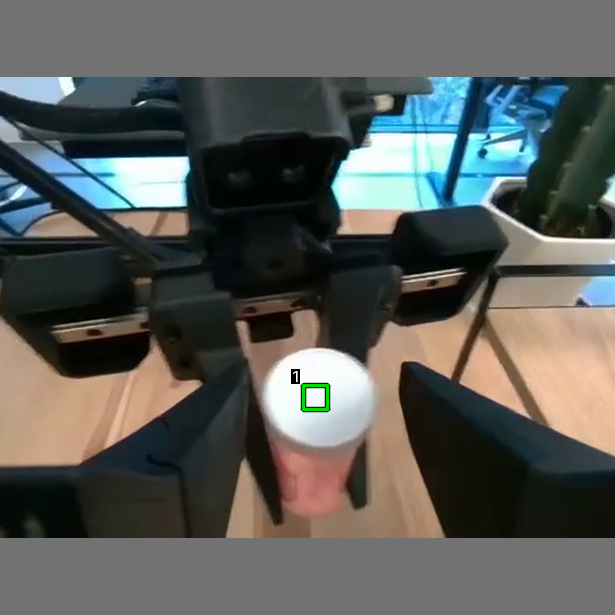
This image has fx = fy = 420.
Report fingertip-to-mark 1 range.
1.3 centimeters
